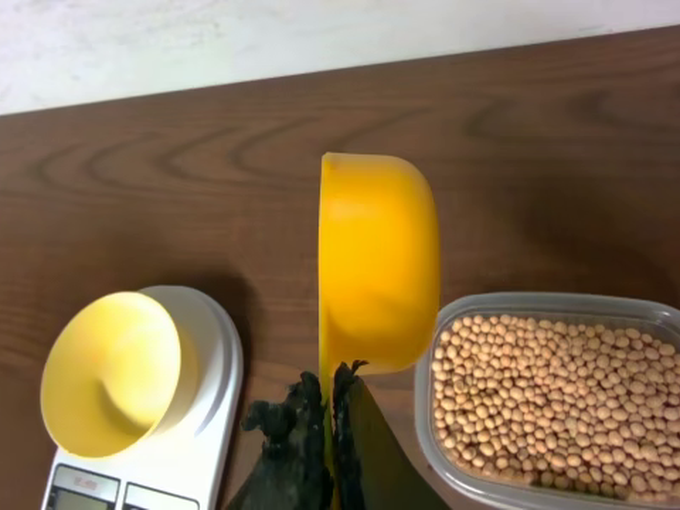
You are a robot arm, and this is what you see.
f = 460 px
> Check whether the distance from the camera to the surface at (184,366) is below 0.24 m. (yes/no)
no
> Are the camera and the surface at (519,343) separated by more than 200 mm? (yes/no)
yes
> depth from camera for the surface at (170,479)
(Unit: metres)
0.341 m
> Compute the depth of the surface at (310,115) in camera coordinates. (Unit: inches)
18.9 in
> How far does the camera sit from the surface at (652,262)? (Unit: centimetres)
34.6 cm
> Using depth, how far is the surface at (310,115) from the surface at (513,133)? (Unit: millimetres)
199 mm
